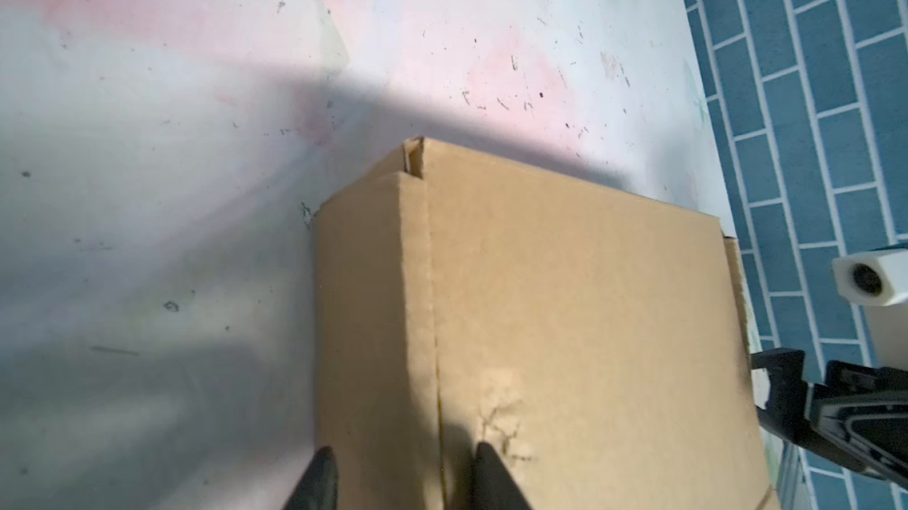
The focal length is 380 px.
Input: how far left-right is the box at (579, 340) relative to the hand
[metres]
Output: right by 0.06 m
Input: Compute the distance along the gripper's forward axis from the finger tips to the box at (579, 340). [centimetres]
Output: 4 cm
